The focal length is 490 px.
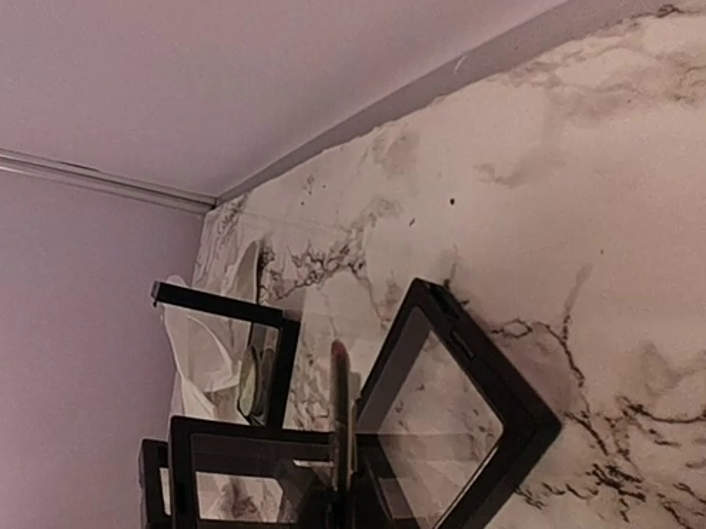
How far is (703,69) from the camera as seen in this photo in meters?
0.083

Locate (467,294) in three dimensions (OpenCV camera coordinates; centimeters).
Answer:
(3.5, 0.9, 14.8)

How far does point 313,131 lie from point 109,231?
1.849ft

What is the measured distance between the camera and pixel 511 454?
0.104 m

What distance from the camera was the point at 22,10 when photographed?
19.7 cm

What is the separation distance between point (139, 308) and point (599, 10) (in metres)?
0.801

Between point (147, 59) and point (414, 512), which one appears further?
point (147, 59)

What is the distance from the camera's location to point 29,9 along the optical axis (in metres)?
0.196

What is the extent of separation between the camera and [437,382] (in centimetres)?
15.0

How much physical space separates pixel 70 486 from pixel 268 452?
790mm

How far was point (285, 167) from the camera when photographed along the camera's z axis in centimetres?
39.3

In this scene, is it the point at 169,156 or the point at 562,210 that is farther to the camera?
the point at 169,156

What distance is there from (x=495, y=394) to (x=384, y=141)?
140 millimetres

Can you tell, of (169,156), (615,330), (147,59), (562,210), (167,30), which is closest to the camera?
(615,330)

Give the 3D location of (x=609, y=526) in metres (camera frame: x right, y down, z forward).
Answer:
(0.055, 0.055, 0.084)

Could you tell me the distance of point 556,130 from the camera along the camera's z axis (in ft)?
0.408

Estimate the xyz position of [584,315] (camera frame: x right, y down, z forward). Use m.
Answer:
(0.054, 0.012, 0.106)

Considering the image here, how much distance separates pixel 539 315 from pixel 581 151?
1.71 inches

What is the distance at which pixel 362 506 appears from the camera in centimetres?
8.1

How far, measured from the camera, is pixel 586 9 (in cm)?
12.0

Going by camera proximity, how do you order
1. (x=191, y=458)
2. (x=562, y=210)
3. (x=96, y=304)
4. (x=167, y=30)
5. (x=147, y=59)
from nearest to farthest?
(x=562, y=210), (x=191, y=458), (x=167, y=30), (x=147, y=59), (x=96, y=304)

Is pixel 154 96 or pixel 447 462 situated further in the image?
pixel 154 96

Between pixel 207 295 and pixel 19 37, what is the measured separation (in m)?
0.203
